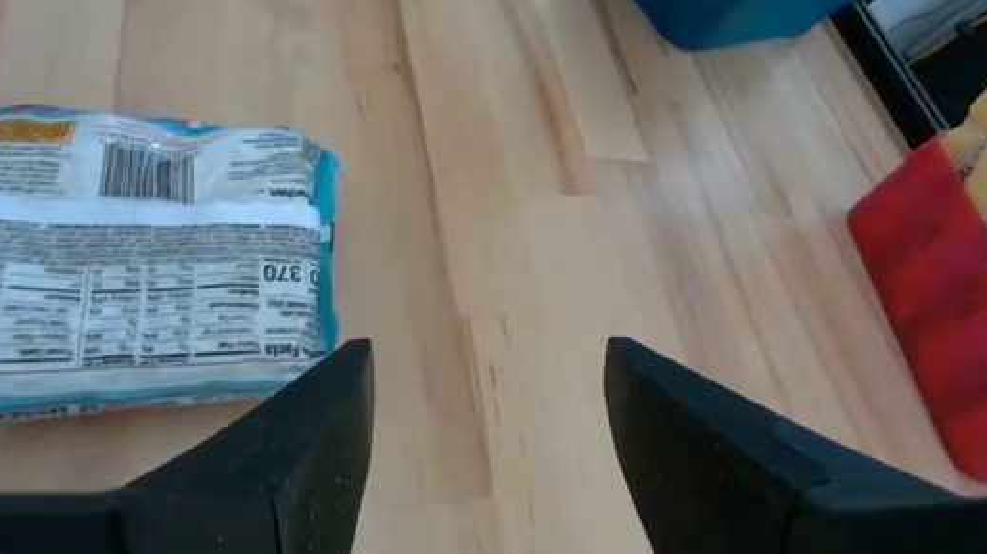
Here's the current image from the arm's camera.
Up or down: where is the blue bin @ (717, 4) in the image relative to the yellow-orange Maruchan packet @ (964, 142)?
up
Does the blue bin @ (717, 4) appear to the left or to the right of the yellow-orange Maruchan packet in the frame?
left
